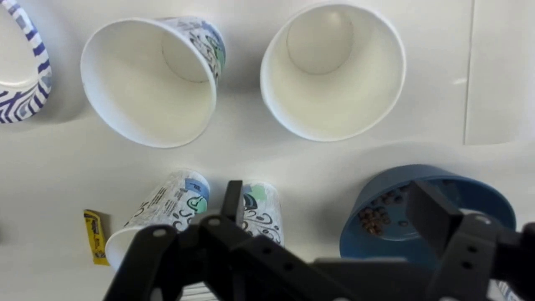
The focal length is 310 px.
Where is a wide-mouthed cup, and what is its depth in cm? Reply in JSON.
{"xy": [335, 71], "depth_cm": 29.5}
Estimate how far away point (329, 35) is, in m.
0.28
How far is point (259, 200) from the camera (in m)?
0.34
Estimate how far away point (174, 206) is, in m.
0.31
